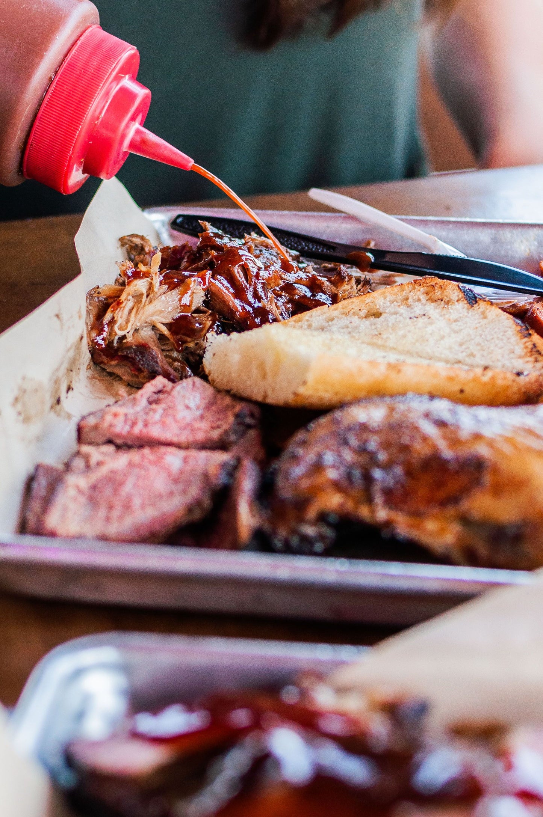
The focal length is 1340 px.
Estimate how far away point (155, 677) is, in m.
0.30
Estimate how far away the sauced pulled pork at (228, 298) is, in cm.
42.6
